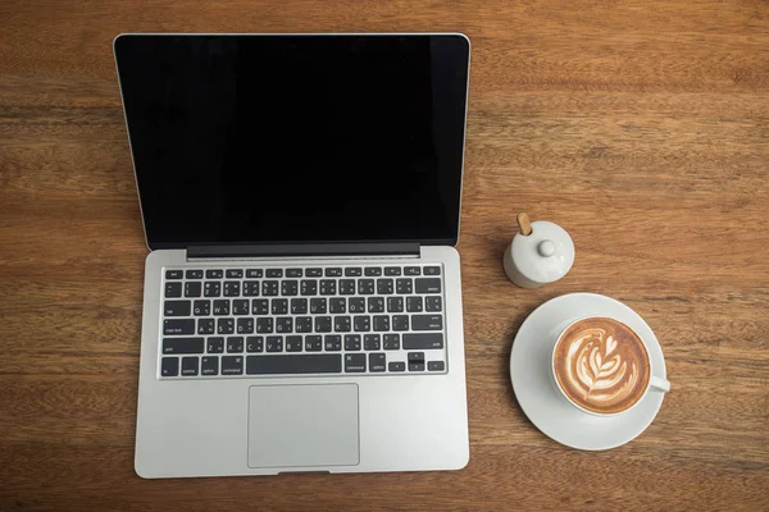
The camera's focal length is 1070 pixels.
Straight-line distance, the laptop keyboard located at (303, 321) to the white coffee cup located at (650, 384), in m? 0.328 m.
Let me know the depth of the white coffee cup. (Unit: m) 0.969 m.
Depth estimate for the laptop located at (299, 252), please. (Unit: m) 1.047 m.
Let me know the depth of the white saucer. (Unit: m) 1.017 m.
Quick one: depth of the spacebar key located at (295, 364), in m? 1.021 m.
